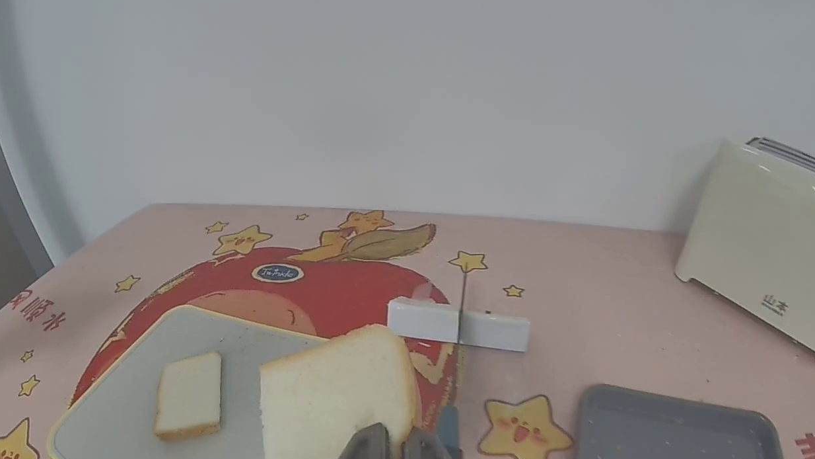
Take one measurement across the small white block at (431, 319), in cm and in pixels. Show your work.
Physical size ≈ 5.8 cm
Edge pixels: (388, 315), (458, 323)
Size in the image = √((458 − 388)² + (323 − 315)²) = 70 px
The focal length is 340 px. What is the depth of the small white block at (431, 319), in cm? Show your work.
Depth = focal length × physical size / size in the image = 340 × 5.8 / 70 = 28.2 cm
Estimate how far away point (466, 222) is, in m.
0.46
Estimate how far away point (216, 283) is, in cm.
37.3
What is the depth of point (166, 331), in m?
0.30
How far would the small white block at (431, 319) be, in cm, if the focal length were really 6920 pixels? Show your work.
Depth = focal length × physical size / size in the image = 6920 × 5.8 / 70 = 573.4 cm
